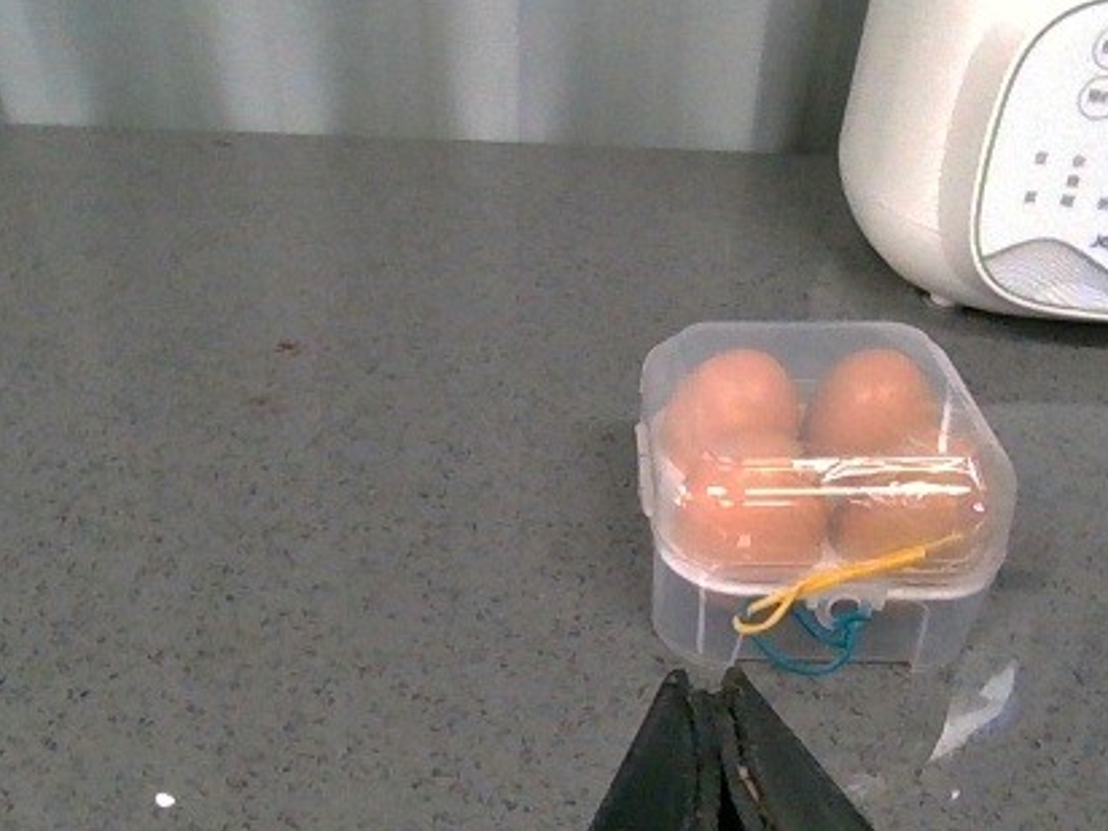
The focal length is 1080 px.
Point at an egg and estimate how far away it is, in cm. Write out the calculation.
Pixel: (872, 402)
Endpoints: (810, 403), (939, 403)
Size in pixels = 939 - 810 = 129 px
True size ≈ 3.8 cm
Distance = focal length · true size / size in pixels = 1080 · 3.8 / 129 = 31.8 cm
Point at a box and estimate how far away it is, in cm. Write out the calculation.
Pixel: (824, 466)
Endpoints: (641, 497), (1015, 497)
Size in pixels = 1015 - 641 = 374 px
True size ≈ 10.0 cm
Distance = focal length · true size / size in pixels = 1080 · 10.0 / 374 = 28.9 cm
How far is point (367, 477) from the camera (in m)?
0.376
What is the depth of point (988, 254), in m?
0.455
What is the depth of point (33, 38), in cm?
65.8
